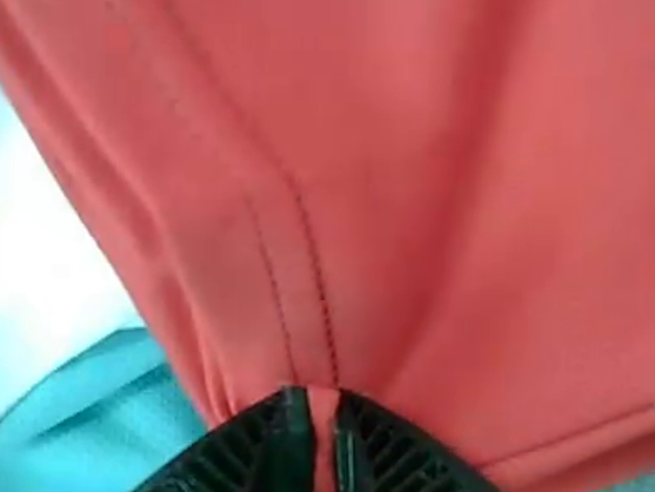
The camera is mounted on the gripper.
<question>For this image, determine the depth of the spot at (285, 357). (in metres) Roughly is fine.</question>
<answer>0.12 metres</answer>
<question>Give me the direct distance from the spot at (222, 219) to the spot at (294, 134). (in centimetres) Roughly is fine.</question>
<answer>2 centimetres</answer>
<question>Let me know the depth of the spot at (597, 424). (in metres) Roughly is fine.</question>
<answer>0.12 metres</answer>
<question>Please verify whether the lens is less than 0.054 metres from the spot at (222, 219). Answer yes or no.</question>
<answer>no</answer>
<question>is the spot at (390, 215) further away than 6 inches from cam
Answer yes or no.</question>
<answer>no</answer>
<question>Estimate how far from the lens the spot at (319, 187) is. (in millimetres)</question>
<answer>123 millimetres</answer>
